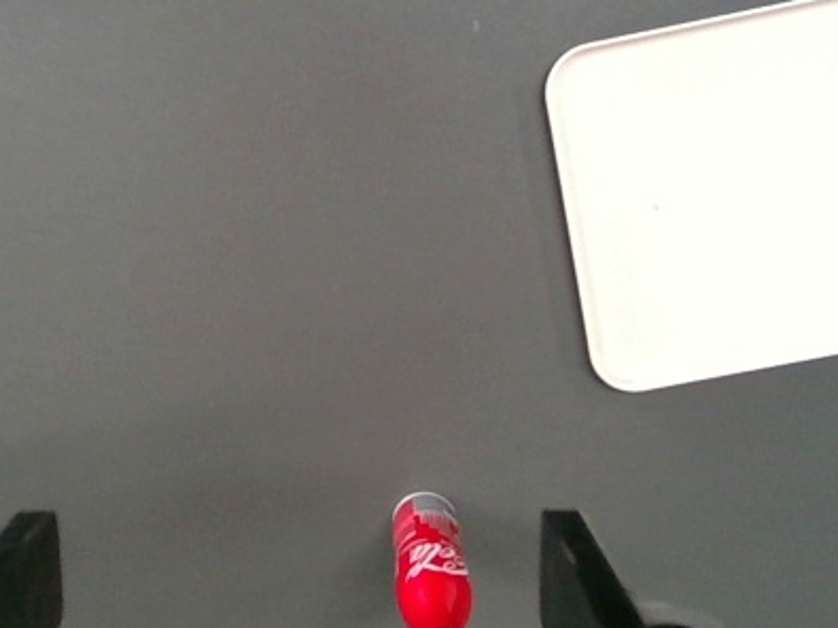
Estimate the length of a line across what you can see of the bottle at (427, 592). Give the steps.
True span ≈ 4.9 cm
Edges: (396, 599), (469, 584)
Span in the image = √((469 - 396)² + (599 - 584)²) = 75 px
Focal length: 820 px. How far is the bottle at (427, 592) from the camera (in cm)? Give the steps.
Distance = focal length · true span / span in the image = 820 · 4.9 / 75 = 53.6 cm
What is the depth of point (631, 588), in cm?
66.3
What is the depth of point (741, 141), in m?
0.60
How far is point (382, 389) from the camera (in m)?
0.65
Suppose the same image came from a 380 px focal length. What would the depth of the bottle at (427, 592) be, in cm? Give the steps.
Distance = focal length · true span / span in the image = 380 · 4.9 / 75 = 24.8 cm
